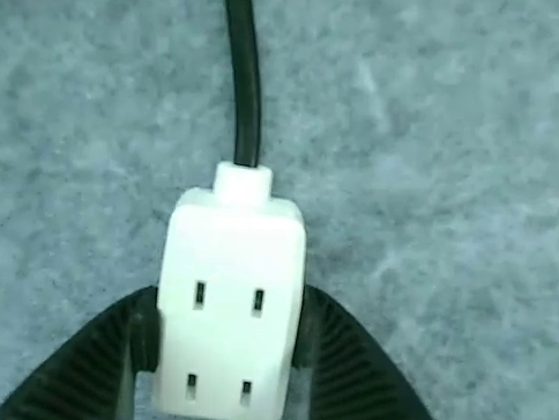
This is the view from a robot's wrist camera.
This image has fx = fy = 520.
Q1. will need to grip the white outlet socket block, how wide is it
Tell me briefly.
A1. It measures about 3.0 cm.

